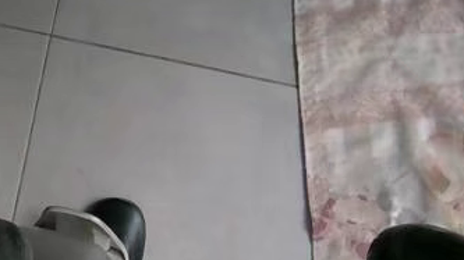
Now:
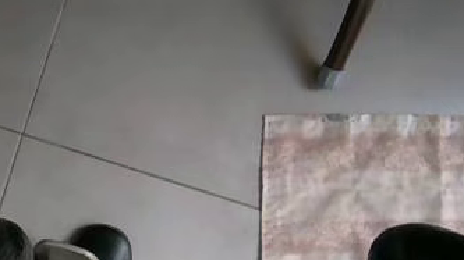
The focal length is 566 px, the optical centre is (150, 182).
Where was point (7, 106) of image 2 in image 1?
[32, 8]
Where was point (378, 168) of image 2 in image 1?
[413, 33]
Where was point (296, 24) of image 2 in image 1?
out of view
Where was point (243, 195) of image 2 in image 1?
[278, 74]
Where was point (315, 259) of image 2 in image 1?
[358, 131]
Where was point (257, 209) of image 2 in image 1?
[294, 86]
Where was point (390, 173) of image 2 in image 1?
[426, 36]
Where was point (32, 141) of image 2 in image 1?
[61, 41]
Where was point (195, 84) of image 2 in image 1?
out of view
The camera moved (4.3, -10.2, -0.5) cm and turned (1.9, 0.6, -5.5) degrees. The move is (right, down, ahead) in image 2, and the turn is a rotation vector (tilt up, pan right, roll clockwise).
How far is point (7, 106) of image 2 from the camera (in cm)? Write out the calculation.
Same point in image 1: (32, 8)
Lens distortion: small
Corrected for the turn = (32, 8) rotated by (-1.9, -0.6, 5.5) degrees = (43, 17)
Parallax in y = 17 − 106 = -89 px
Pixels from centre = 17 − 182 = -165 px
Depth = (focal length × move down − pixels from centre × move ahead) ÷ parallax = (566 × (-10.2) − (-165) × (-0.5)) ÷ (-89) = (-5773.2 − 82.5) ÷ (-89) = -5855.7 ÷ (-89) = 65.8 cm
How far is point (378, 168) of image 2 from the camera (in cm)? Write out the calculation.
Same point in image 1: (413, 33)
Lens distortion: small
Corrected for the turn = (413, 33) rotated by (-1.9, -0.6, 5.5) degrees = (416, 79)
Parallax in y = 79 − 168 = -89 px
Pixels from centre = 79 − 182 = -103 px
Depth = (focal length × move down − pixels from centre × move ahead) ÷ parallax = (566 × (-10.2) − (-103) × (-0.5)) ÷ (-89) = (-5773.2 − 51.5) ÷ (-89) = -5824.7 ÷ (-89) = 65.4 cm
